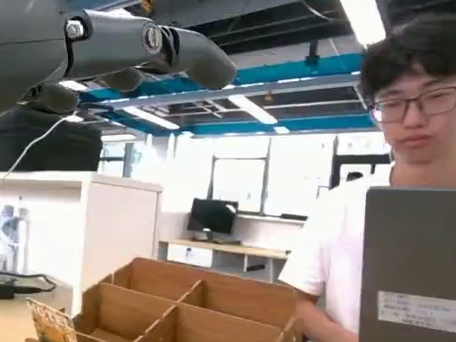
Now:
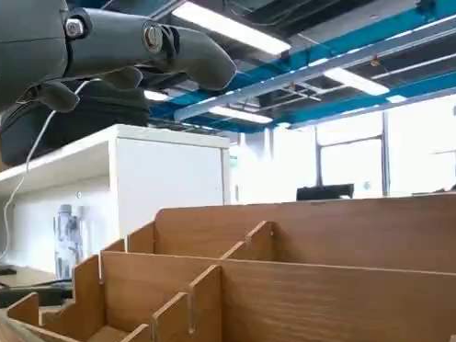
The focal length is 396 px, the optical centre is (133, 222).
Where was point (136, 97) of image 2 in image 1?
[94, 137]
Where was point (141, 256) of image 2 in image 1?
[129, 291]
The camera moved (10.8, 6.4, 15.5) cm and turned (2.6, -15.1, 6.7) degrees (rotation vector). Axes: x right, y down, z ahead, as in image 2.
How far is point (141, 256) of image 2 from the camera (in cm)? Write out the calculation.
In image 1: (129, 291)
Lens distortion: small
Without the rotation = (129, 291) rotated by (-2.6, 15.1, -6.7) degrees = (246, 306)
Disparity in x = 246 - 141 = 105 px
Pixels from centre = 246 - 133 = 113 px
Depth = (focal length × move right - pixels from centre × move ahead) / disparity = (396 × 10.8 - 113 × 15.5) / 105 = (4276.8 - 1751.5) / 105 = 2525.3 / 105 = 24.1 cm
